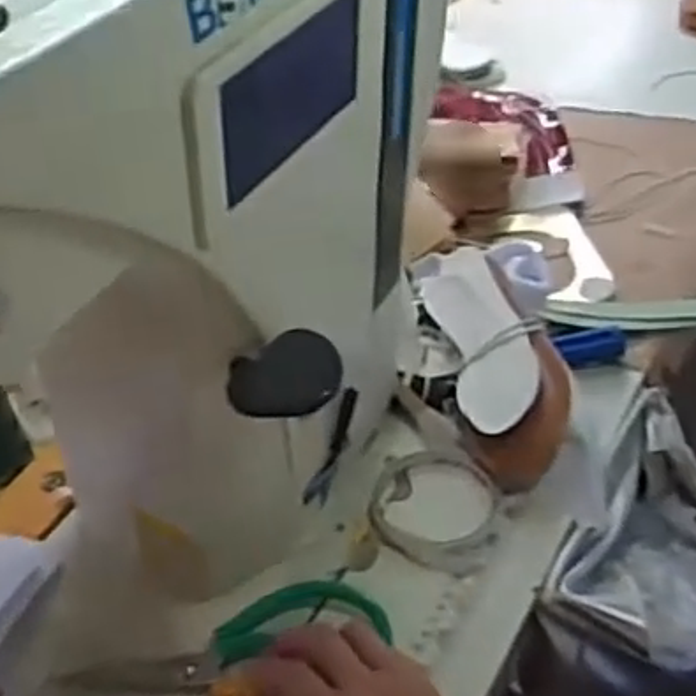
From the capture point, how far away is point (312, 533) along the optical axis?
0.659 m

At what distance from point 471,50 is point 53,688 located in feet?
2.841

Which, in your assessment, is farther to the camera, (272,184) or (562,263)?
(562,263)

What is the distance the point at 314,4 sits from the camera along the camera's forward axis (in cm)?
41.1

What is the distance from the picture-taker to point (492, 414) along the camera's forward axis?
26.18 inches

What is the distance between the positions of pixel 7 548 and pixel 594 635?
1.180ft

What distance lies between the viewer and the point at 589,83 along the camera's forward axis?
1.077 m

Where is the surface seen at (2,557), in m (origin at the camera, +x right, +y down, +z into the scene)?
(-0.212, 0.128, 0.613)

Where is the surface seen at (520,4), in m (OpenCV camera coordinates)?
(0.220, -0.437, 1.238)

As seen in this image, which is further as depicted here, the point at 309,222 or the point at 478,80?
the point at 478,80

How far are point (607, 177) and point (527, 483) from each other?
379 millimetres

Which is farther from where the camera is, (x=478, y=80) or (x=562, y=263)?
(x=478, y=80)

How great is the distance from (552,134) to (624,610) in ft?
1.709

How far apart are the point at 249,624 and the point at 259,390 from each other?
0.183 meters

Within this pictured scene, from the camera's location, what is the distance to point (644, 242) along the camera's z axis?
2.903ft

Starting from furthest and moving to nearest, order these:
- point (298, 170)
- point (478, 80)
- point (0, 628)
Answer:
point (478, 80), point (298, 170), point (0, 628)

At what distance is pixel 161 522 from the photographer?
1.990ft

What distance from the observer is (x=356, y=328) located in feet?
2.333

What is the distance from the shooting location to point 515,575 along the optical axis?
0.655m

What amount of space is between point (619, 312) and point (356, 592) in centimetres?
30.3

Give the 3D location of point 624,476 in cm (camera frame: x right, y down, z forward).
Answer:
(18.8, 8.6, 68.7)

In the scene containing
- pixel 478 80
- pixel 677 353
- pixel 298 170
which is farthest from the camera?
pixel 478 80

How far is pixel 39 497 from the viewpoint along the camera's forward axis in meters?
0.675
